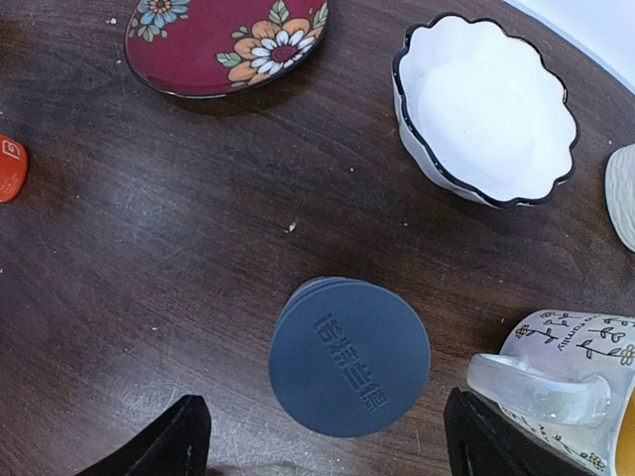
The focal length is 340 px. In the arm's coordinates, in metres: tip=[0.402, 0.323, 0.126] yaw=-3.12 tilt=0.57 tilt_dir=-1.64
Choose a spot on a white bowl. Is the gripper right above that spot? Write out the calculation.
White bowl: pixel (488, 129)
Spot straight below the gripper: (327, 412)
Gap right in the image ~ 0.123 m
Gap up in the image ~ 0.145 m
Image right, in the arm's axes = (cos(yaw), sin(yaw)) = (cos(-3.12), sin(-3.12)) = (-1.000, -0.022)
Image up, in the arm's axes = (-sin(yaw), cos(yaw)) = (0.022, -1.000)
Move = gap right * image right + gap up * image up = 0.123 * (-1.000, -0.022) + 0.145 * (0.022, -1.000) = (-0.120, -0.148) m
Goal = tip + move = (0.402, 0.323) + (-0.120, -0.148) = (0.282, 0.175) m
Length of the move = sqrt((-0.120)**2 + (-0.148)**2) = 0.191 m
Lined up (within 0.02 m)? 0.191 >= 0.02, so no
